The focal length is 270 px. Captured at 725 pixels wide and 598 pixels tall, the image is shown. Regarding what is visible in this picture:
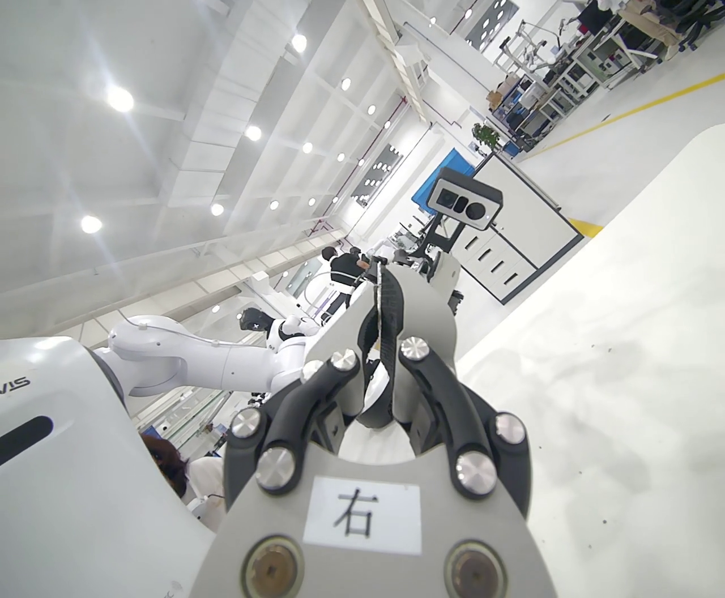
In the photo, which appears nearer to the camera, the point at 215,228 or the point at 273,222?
the point at 215,228

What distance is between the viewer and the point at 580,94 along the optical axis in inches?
179.94

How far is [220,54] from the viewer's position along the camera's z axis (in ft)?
8.47

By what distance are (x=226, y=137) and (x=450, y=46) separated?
13.424 ft

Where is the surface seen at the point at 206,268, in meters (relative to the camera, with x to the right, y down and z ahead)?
(-3.070, -0.279, 4.973)

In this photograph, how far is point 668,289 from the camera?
26.8 cm

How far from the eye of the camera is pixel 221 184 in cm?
398.9

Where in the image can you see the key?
(375, 283)

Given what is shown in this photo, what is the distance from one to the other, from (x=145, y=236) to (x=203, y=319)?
206.6cm

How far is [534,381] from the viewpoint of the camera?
1.158ft

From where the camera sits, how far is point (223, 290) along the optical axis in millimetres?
5122

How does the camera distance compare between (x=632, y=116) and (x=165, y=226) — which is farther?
(x=165, y=226)

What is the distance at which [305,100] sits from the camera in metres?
4.08

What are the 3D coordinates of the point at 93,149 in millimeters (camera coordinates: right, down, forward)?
(-2708, -1294, 2362)

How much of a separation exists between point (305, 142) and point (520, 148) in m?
4.20

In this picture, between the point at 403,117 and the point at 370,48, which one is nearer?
the point at 370,48

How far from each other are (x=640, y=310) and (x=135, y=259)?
481.7 centimetres

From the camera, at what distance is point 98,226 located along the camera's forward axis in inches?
113.37
